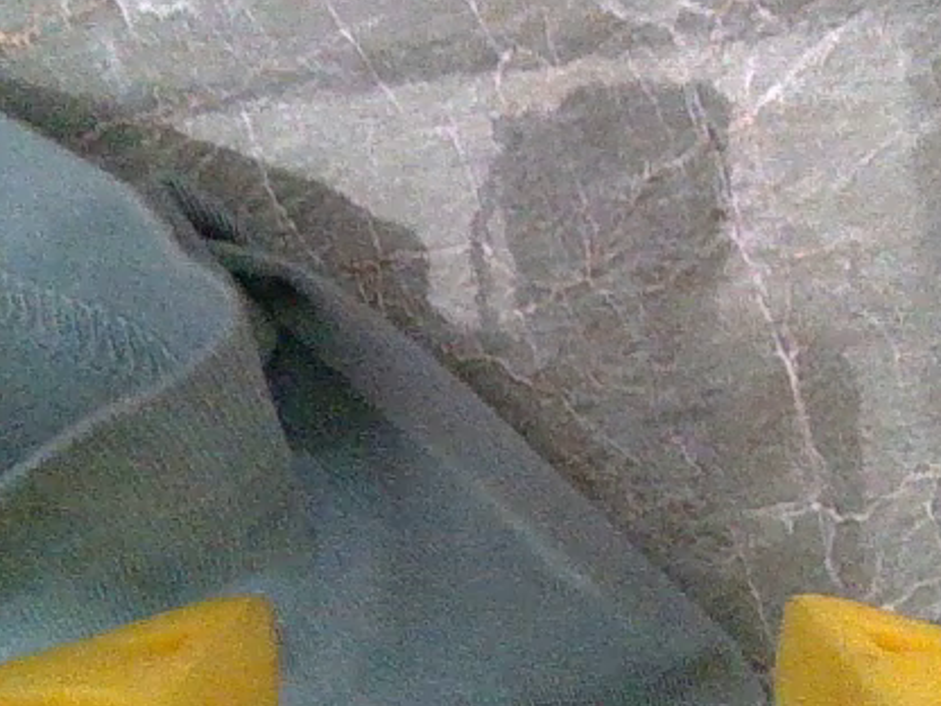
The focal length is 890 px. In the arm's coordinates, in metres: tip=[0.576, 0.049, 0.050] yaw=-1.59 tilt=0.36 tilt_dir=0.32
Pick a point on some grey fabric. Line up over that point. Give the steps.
Grey fabric: pixel (501, 679)
Going straight down, the gripper lands at: (546, 557)
Offset right in the picture ≈ -0.006 m
Offset up in the picture ≈ -0.018 m
Picture right, in the arm's axes = (cos(yaw), sin(yaw)) = (cos(-1.59), sin(-1.59)) = (-0.019, -1.000)
Picture up, in the arm's axes = (-sin(yaw), cos(yaw)) = (1.000, -0.019)
Move = offset right × picture right + offset up × picture up = -0.006 × (-0.019, -1.000) + (-0.018) × (1.000, -0.019) = (-0.018, 0.006) m
Target = tip + move = (0.576, 0.049) + (-0.018, 0.006) = (0.558, 0.055) m
Length of the move = √((-0.018)² + 0.006²) = 0.019 m
Already lined up (within 0.02 m)? 0.019 < 0.02, so yes
